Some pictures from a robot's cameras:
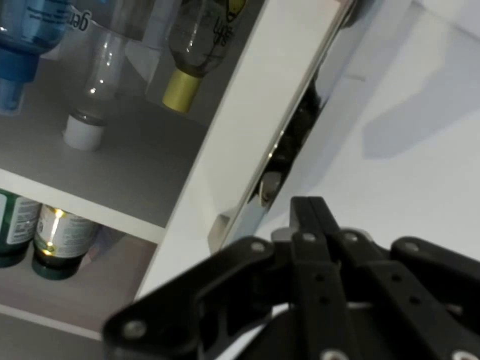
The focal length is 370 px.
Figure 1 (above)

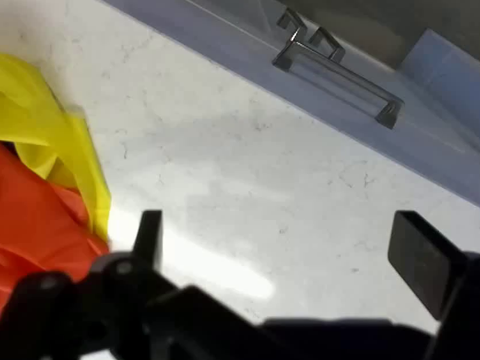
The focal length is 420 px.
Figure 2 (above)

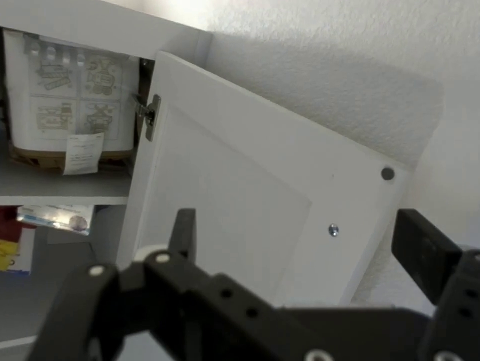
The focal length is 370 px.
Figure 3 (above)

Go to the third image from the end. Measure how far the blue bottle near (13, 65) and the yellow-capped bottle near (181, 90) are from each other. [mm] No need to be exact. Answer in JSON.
{"result_mm": 133}
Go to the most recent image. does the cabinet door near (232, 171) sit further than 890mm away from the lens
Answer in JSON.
{"result": false}
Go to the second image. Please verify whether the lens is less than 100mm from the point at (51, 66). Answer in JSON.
{"result": false}
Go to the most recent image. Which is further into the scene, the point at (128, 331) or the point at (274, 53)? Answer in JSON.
{"result": "point at (274, 53)"}
